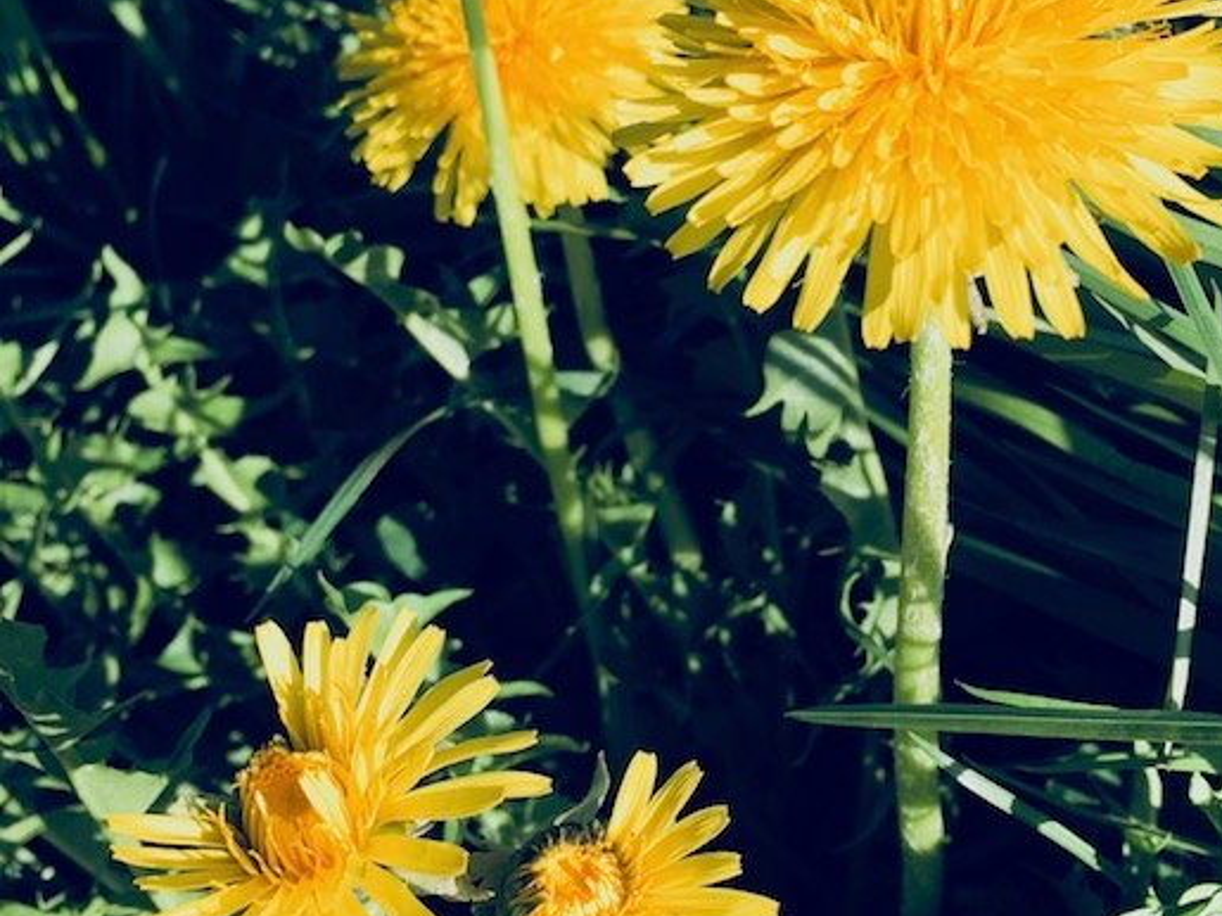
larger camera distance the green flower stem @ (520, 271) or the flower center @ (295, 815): green flower stem
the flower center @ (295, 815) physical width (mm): 11
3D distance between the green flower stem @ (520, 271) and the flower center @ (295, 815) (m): 0.059
